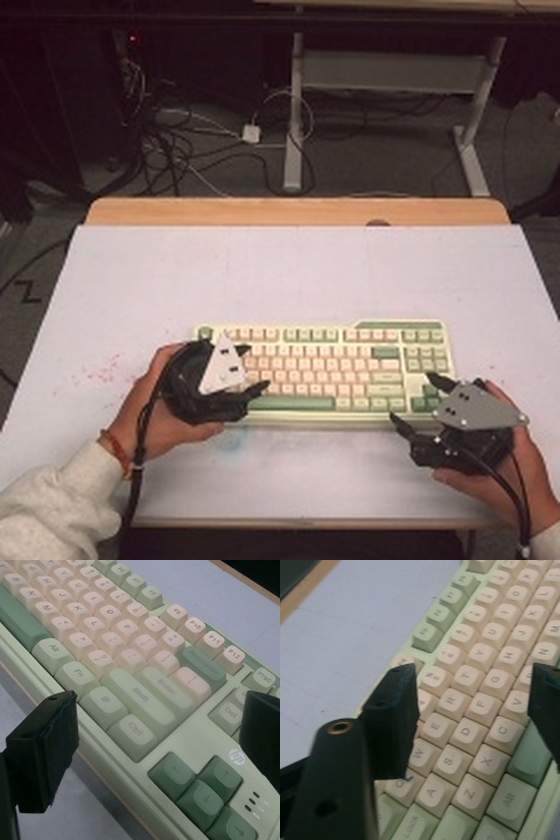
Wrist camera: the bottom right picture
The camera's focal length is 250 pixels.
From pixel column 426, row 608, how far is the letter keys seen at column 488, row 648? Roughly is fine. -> That's roughly 12 centimeters.
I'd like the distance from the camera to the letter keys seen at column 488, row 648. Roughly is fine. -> That's 16 centimeters.
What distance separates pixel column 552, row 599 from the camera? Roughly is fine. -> 16 centimeters from the camera.
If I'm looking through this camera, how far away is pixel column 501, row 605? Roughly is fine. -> Around 17 centimeters.
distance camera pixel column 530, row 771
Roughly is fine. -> I'd estimate 12 centimeters.
